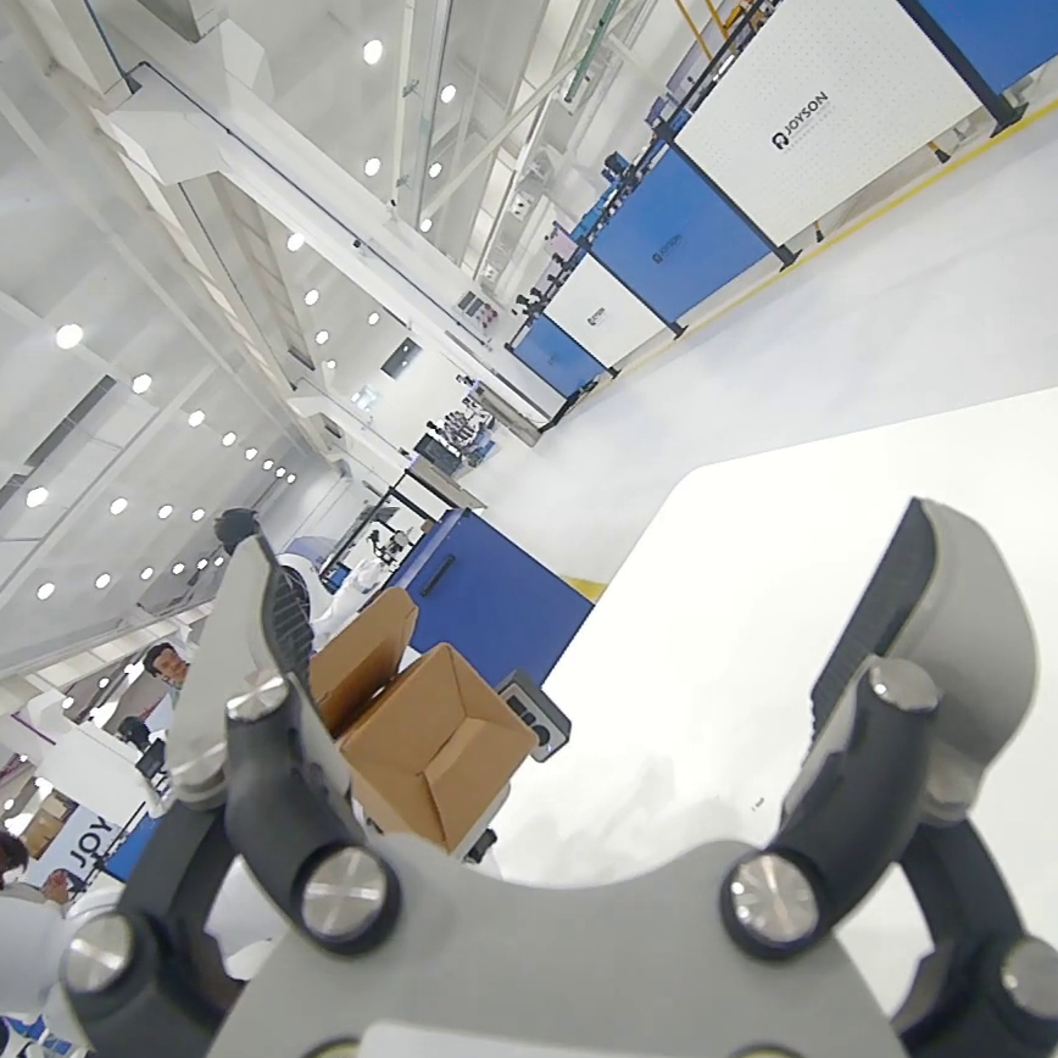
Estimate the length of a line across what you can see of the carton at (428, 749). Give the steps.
Actual span ≈ 12.1 cm
Endpoints: (331, 642), (484, 811)
Span in pixels = √((484 - 331)² + (811 - 642)²) = 228 px
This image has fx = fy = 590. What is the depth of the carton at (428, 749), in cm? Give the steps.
Depth = focal length × actual span / span in pixels = 590 × 12.1 / 228 = 31.3 cm
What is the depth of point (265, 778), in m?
0.071
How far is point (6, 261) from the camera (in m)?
3.409
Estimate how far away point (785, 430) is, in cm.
242.7
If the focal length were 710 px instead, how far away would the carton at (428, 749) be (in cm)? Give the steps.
Depth = focal length × actual span / span in pixels = 710 × 12.1 / 228 = 37.7 cm
